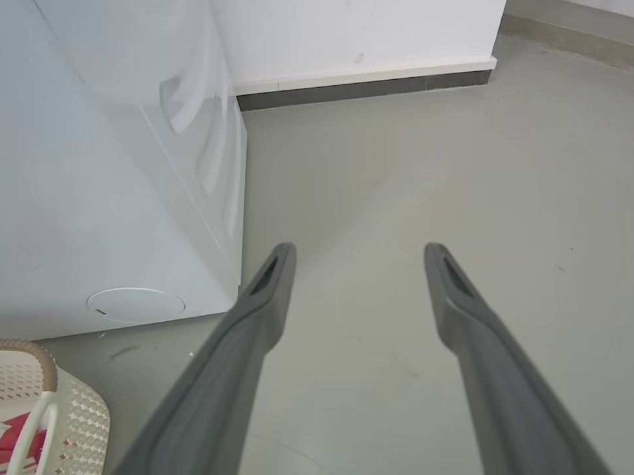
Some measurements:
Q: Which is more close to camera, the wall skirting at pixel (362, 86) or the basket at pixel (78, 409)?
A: basket
